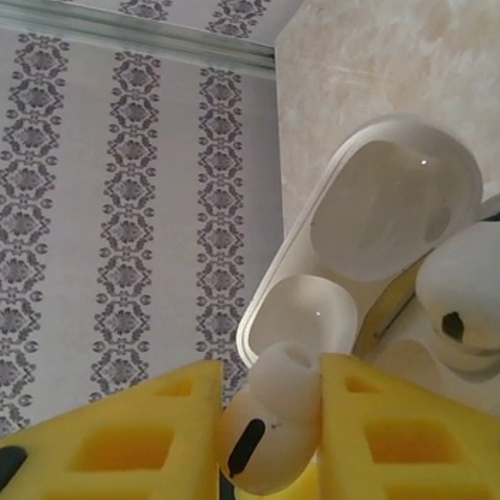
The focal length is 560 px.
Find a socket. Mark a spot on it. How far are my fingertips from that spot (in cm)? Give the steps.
Where the fingertips would meet: pixel (271, 386), depth ≈ 9.3 cm
Socket: pixel (302, 321), depth ≈ 9.8 cm
Forward = object depth - fingertip depth = 9.8 - 9.3 = 0.5 cm
Right of the fingertips ≈ 0.6 cm
Down from the fingertips ≈ -1.0 cm
Distance = sqrt(forward^2 + right^2 + down^2) = sqrt(0.5^2 + 0.6^2 + (-1.0)^2) = 1.3 cm
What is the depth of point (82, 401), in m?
0.664
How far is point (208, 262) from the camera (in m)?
0.785
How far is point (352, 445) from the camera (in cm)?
6.4
